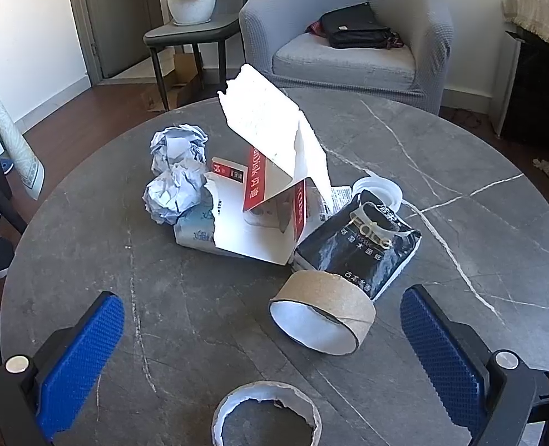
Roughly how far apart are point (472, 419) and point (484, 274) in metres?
0.172

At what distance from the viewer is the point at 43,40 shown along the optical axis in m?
1.577

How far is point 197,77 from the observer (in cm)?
170.7

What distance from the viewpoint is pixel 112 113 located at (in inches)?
66.08

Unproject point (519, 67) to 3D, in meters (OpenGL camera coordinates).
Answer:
(1.023, 0.607, -1.025)

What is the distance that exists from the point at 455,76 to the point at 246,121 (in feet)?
5.404

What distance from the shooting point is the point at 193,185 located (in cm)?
22.4

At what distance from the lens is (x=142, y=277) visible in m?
0.221

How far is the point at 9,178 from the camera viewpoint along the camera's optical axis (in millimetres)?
1282

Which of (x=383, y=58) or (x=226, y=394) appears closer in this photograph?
(x=226, y=394)

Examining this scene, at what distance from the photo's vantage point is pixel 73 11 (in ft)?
5.570

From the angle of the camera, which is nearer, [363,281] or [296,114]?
[363,281]

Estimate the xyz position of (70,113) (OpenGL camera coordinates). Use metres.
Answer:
(-1.270, 0.656, -1.769)

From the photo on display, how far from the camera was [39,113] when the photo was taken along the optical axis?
1.739 metres

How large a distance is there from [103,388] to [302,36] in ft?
4.491

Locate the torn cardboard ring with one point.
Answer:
[266,430]

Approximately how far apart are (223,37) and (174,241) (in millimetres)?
1225

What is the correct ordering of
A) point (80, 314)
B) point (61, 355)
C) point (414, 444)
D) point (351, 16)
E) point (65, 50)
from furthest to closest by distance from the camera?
point (65, 50) → point (351, 16) → point (80, 314) → point (414, 444) → point (61, 355)
